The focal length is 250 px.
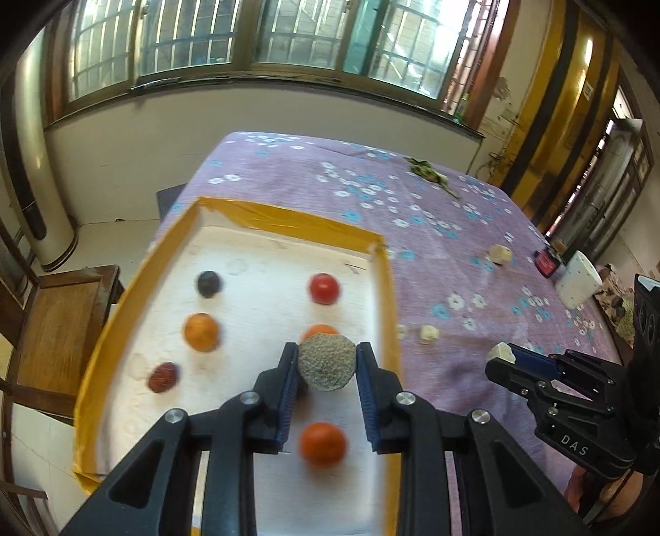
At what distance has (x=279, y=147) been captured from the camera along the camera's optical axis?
481 mm

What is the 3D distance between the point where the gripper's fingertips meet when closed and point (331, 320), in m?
0.115

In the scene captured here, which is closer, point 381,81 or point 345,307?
point 345,307

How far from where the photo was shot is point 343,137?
3.695 ft

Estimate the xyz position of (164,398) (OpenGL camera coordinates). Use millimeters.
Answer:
(-127, -90, -156)

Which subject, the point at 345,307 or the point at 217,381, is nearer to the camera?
the point at 217,381

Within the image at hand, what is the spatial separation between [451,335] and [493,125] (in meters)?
1.549

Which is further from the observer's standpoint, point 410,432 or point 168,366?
point 168,366

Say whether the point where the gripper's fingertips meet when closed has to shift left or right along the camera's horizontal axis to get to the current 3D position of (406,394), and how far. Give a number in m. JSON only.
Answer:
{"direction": "right", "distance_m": 0.028}

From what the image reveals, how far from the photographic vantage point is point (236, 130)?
3.349 feet

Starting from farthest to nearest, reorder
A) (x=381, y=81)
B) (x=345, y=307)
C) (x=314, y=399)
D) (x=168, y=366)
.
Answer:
(x=381, y=81)
(x=345, y=307)
(x=314, y=399)
(x=168, y=366)

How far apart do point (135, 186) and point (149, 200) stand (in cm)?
13.0

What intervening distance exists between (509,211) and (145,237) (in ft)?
5.819

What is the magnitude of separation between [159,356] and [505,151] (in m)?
1.866

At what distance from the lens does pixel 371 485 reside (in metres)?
0.150

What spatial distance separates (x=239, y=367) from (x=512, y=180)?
174.0 centimetres

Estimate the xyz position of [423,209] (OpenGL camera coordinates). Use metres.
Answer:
(0.184, 0.141, -0.440)

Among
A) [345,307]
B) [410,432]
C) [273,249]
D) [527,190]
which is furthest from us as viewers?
[527,190]

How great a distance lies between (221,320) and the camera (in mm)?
216

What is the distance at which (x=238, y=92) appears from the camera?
2.868 feet

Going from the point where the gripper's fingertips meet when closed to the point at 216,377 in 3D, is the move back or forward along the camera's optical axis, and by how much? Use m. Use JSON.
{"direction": "forward", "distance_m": 0.051}

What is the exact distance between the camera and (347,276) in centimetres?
28.8

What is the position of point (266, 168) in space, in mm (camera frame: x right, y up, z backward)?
(-108, 211, -417)

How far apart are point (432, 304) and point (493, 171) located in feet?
5.157

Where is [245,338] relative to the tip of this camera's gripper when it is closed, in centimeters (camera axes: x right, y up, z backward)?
(-7.0, -1.3, -8.1)

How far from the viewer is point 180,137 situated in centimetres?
98.0

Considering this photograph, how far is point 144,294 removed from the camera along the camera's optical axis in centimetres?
18.8
